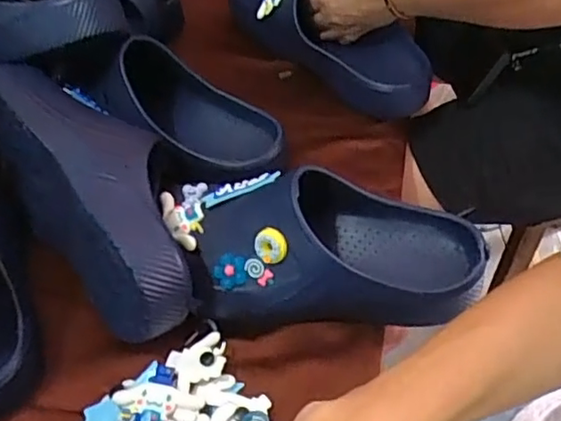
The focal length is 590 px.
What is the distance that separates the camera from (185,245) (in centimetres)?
46.2

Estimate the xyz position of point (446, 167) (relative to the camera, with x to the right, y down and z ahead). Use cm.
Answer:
(17.7, -4.5, 62.0)

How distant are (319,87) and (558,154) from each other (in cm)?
26.2

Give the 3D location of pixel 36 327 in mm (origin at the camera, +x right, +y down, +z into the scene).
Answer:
(-194, 92, 495)

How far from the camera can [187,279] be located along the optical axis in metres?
0.421

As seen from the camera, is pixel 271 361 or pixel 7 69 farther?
pixel 7 69

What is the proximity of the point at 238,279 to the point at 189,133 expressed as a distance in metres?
0.175

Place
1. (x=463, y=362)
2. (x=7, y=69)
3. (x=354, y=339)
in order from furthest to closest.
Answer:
(x=7, y=69) > (x=354, y=339) > (x=463, y=362)

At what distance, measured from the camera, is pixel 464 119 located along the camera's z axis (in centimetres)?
60.7

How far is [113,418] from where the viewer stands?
1.375 feet

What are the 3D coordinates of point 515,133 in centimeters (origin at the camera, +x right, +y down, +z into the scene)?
(24.1, -7.8, 59.1)

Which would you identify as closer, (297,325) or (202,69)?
(297,325)

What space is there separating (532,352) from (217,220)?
0.802ft

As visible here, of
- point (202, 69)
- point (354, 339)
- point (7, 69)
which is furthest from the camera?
point (202, 69)

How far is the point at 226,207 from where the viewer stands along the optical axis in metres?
0.465

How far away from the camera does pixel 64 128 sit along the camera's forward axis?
18.83 inches

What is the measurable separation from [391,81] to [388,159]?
81mm

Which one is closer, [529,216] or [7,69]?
[7,69]

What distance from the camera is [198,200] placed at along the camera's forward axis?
1.564 feet

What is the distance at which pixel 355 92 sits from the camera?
60.0cm

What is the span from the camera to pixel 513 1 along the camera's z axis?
1.529ft

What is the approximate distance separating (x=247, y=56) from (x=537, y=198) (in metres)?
0.376

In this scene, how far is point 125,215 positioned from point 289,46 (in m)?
0.346
